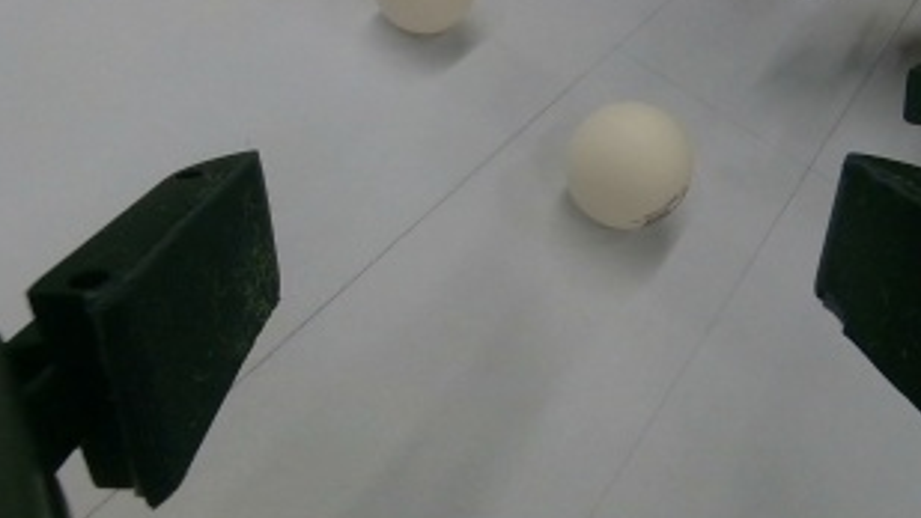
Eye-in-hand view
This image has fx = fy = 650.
- Can I get the width of the white ball at pixel [630, 159] (metres)? Format: JSON
- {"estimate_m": 0.038}
- The white ball at pixel [630, 159] — depth (metres)? Format: JSON
- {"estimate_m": 0.189}
